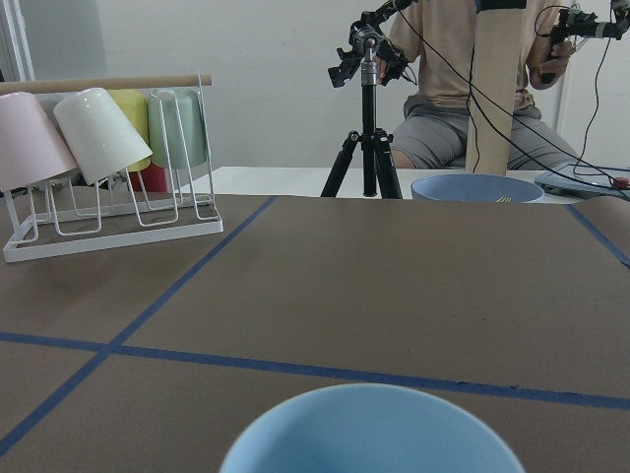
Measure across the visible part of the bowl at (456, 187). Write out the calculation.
True span ~ 19.7 cm
Edge pixels: (411, 186), (541, 188)
Span in the image = sqrt((541 - 411)**2 + (188 - 186)**2) = 130 px
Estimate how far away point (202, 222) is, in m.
0.565
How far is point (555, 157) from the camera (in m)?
1.294
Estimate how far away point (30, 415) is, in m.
0.262
